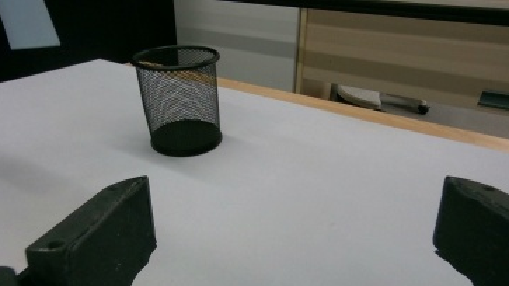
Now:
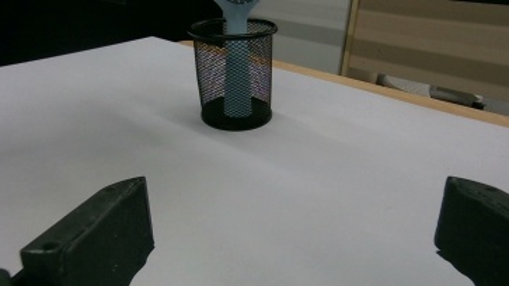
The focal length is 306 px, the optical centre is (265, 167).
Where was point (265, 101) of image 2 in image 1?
[214, 125]
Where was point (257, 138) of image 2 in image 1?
[209, 162]
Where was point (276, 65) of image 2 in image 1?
[226, 84]
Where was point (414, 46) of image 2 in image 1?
[361, 57]
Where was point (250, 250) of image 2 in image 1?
[201, 279]
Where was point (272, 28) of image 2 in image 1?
[215, 56]
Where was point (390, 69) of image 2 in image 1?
[343, 78]
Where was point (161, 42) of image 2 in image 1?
[110, 65]
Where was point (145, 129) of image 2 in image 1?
[92, 160]
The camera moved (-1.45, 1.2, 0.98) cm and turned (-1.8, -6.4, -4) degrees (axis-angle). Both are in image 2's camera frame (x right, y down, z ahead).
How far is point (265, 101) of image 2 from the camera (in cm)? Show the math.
Same point in image 1: (214, 125)
Lens distortion: small
Corrected for the turn = (214, 125) rotated by (1.8, 6.4, 4) degrees = (252, 113)
Shift in x = 252 - 265 = -13 px
Pixels from centre = 252 - 265 = -13 px
Depth = (focal length · move right - pixels from centre · move ahead) / shift = (306 · (-1.45) - (-13) · 0.98) / (-13) = (-443.7 - (-12.74)) / (-13) = -430.96 / (-13) = 33.2 cm
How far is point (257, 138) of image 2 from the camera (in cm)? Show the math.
Same point in image 1: (209, 162)
Lens distortion: small
Corrected for the turn = (209, 162) rotated by (1.8, 6.4, 4) degrees = (244, 150)
Shift in x = 244 - 257 = -13 px
Pixels from centre = 244 - 265 = -21 px
Depth = (focal length · move right - pixels from centre · move ahead) / shift = (306 · (-1.45) - (-21) · 0.98) / (-13) = (-443.7 - (-20.58)) / (-13) = -423.12 / (-13) = 32.5 cm
